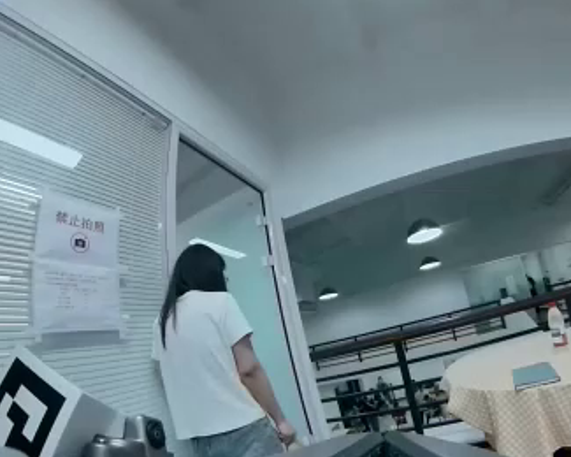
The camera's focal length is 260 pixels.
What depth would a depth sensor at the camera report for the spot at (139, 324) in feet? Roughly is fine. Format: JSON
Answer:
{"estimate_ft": 3}
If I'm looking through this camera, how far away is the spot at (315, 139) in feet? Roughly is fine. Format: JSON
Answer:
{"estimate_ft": 8}
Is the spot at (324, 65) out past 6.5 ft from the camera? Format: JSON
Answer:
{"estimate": true}
